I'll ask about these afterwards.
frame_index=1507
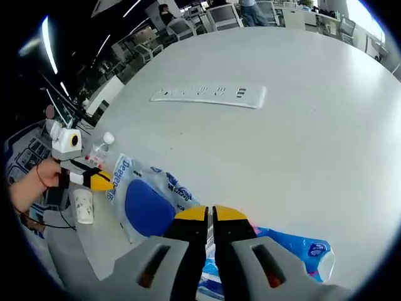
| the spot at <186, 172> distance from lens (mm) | 184 |
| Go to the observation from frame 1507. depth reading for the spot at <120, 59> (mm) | 3286 |
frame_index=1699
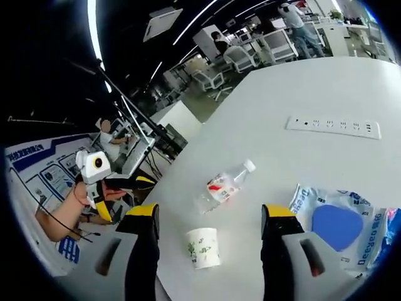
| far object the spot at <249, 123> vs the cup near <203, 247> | spot at <249, 123> |
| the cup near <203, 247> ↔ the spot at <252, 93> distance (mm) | 651 |
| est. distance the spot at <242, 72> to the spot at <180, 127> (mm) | 1849 |
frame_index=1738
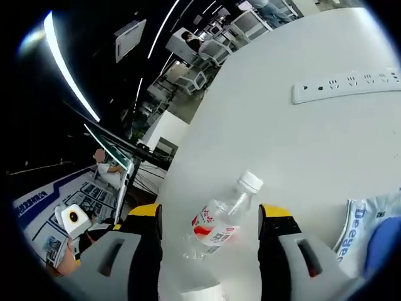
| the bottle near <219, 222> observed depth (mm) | 143 |
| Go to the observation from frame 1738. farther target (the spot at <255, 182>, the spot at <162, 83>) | spot at <162, 83> |
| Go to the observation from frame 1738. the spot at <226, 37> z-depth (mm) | 2496 |
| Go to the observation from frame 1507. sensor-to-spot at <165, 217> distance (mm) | 147 |
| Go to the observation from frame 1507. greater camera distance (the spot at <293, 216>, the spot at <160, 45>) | spot at <160, 45> |
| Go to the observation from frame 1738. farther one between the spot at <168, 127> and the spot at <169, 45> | spot at <169, 45> |
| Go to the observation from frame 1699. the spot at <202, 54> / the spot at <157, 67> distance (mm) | 1803 |
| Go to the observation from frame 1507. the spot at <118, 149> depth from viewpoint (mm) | 289 |
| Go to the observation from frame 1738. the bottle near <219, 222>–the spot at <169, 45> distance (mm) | 5505 |
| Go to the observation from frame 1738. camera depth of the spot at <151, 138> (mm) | 1751 |
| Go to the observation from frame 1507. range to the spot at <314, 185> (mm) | 112 |
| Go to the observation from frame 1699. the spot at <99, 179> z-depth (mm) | 221 |
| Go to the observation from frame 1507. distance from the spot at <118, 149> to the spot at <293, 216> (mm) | 381 |
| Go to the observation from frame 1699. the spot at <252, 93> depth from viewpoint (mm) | 603 |
